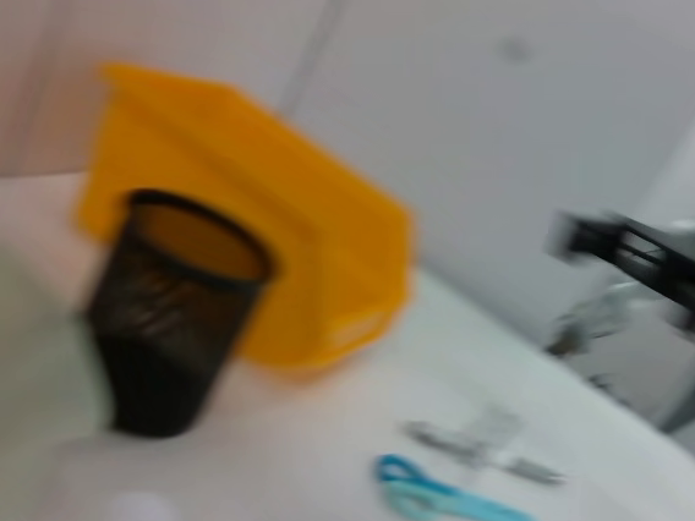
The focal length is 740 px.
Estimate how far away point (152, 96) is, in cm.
46.3
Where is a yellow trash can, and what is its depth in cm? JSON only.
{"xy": [186, 136], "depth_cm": 45.8}
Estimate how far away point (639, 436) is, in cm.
76.0
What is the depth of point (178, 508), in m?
0.35
